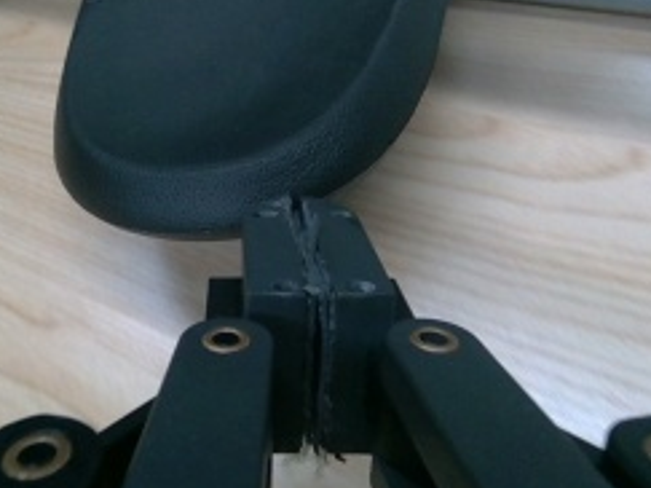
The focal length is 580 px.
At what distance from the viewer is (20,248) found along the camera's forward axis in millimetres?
163

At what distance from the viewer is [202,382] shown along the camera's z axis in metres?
0.063

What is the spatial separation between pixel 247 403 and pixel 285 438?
0.022m

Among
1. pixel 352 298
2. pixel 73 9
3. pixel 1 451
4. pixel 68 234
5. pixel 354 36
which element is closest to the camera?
pixel 1 451

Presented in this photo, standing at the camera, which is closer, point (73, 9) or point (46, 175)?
point (46, 175)

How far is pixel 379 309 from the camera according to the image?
78 mm

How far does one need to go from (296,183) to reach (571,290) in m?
0.071

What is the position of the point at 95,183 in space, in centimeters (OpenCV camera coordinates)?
(-4.2, -1.1, 10.2)

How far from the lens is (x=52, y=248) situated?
161 millimetres

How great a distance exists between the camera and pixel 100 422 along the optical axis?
0.134 m

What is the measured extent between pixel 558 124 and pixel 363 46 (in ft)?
0.239

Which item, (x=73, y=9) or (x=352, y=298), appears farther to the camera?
(x=73, y=9)

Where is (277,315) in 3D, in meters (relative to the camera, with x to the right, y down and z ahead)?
(-0.007, 0.009, 0.077)

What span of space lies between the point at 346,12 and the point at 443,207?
5.6cm

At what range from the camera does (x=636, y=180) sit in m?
0.144

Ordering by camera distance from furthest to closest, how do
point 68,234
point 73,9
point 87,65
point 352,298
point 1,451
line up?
1. point 73,9
2. point 68,234
3. point 87,65
4. point 352,298
5. point 1,451

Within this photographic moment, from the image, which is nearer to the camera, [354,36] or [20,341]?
[354,36]

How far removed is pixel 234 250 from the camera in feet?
0.497

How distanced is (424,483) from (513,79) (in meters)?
0.124

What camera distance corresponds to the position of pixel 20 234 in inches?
6.51

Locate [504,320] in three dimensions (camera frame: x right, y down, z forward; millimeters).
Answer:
(38, 16, 133)

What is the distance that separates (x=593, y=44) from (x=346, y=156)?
0.337 feet

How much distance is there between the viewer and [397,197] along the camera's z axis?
0.151 m
